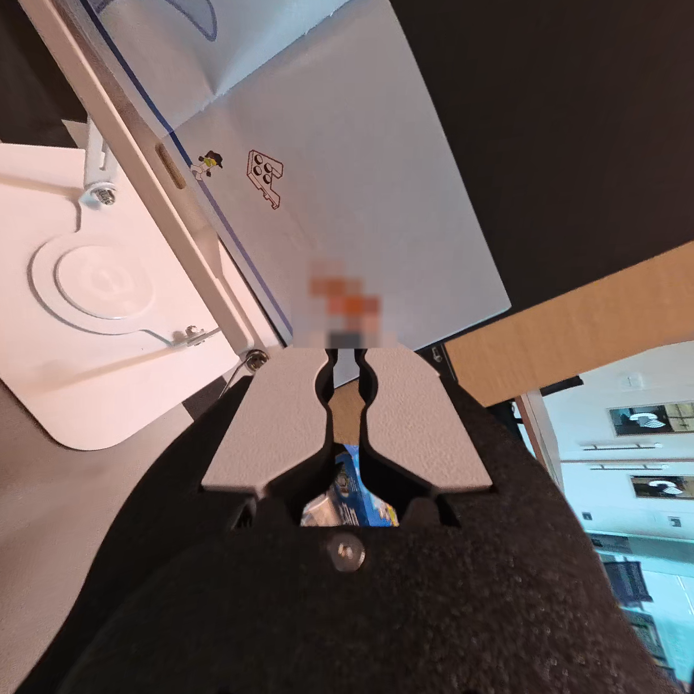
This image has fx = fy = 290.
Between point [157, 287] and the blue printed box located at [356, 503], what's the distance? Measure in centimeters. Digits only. 32.2
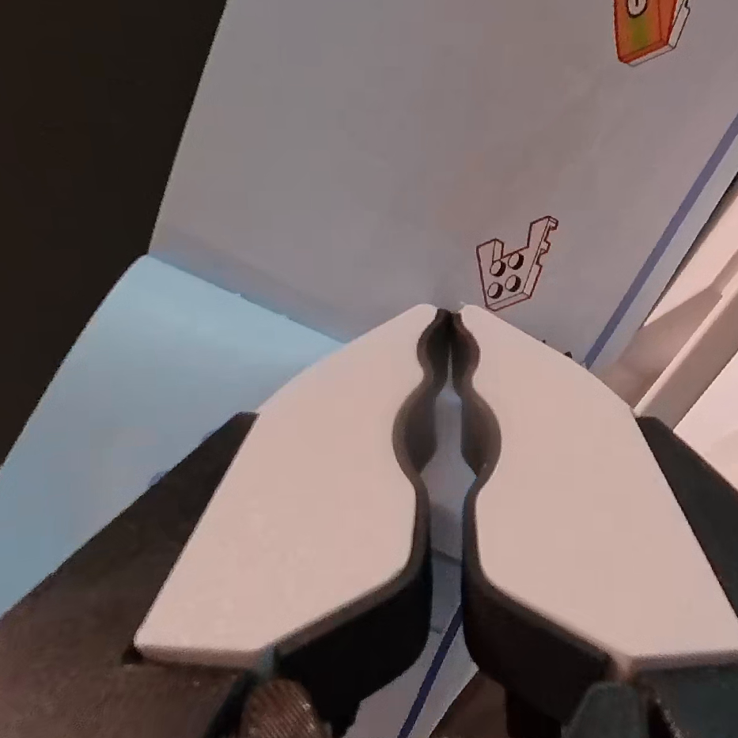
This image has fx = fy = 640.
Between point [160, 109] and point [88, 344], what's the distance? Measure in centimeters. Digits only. 4.6
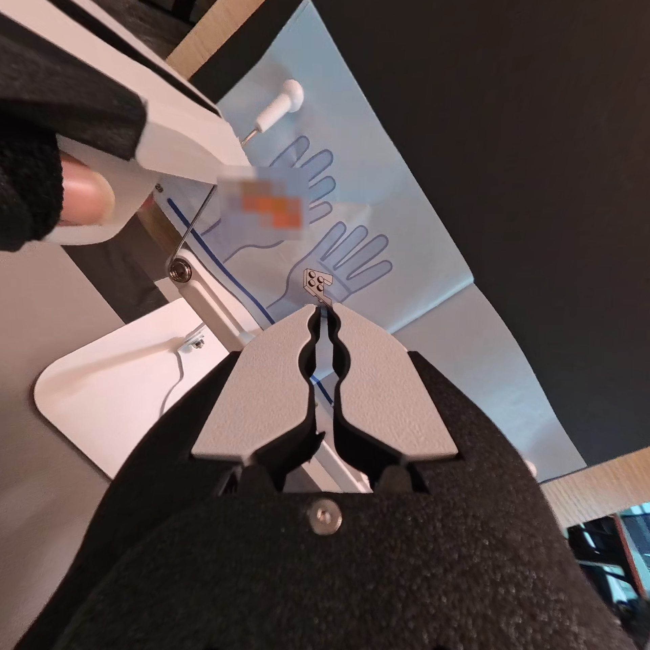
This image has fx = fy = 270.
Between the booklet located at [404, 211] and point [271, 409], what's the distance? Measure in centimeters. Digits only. 10.3
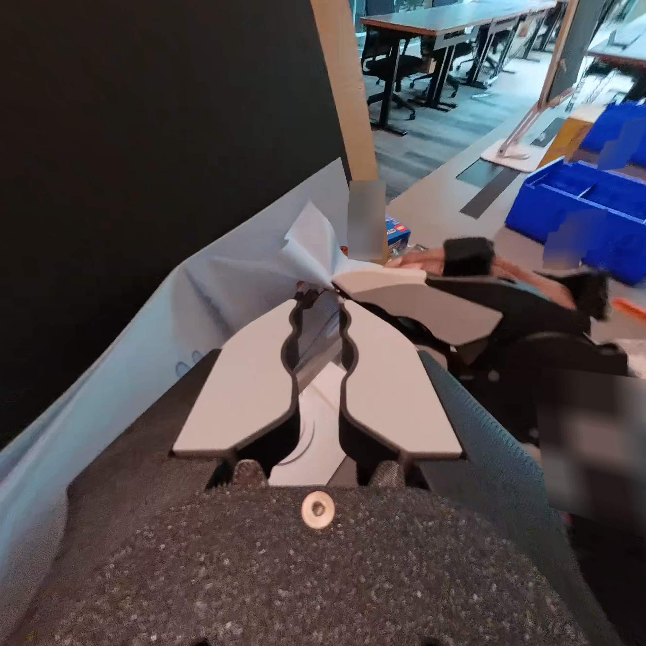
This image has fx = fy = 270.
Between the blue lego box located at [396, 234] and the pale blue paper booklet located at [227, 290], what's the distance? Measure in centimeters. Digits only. 44.0
